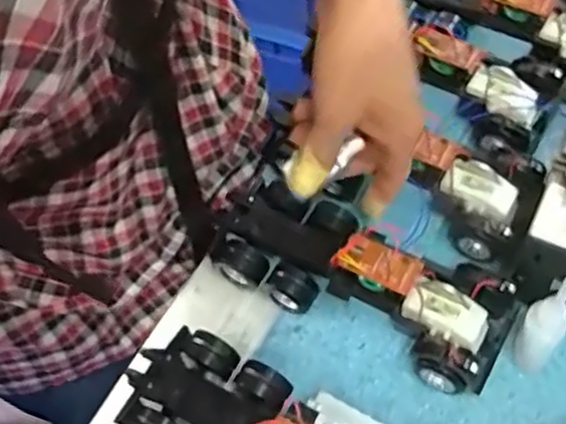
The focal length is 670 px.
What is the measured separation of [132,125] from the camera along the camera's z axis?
1.483ft

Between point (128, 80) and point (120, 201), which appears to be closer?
point (128, 80)

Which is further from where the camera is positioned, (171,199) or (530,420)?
(171,199)

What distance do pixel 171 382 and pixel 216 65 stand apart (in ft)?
0.802

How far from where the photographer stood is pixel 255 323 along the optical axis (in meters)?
0.434

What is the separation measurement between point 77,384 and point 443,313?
1.240 feet

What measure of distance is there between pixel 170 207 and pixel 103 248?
0.061 m

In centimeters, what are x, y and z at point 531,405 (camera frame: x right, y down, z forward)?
(14.8, 11.6, 38.2)

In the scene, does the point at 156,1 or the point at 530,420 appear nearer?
the point at 530,420

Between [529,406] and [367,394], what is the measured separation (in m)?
0.097

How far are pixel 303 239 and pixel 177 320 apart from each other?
0.318ft

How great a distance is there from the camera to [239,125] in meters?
0.533

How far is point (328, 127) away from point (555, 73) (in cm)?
22.1

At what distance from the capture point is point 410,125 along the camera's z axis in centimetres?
34.1

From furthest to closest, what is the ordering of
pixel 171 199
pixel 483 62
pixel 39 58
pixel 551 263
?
1. pixel 171 199
2. pixel 483 62
3. pixel 551 263
4. pixel 39 58

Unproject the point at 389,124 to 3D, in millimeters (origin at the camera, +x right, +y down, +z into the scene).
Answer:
(56, -45, 345)

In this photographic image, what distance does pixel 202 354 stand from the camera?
392 millimetres

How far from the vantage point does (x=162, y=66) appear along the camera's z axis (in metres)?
0.451

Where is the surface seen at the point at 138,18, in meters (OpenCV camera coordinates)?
(-0.088, -0.120, 0.431)

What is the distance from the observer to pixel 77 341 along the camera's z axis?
22.80 inches

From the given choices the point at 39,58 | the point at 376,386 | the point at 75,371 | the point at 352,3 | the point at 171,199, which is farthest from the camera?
the point at 75,371

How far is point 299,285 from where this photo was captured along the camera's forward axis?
0.413 metres

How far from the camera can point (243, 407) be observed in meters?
0.373
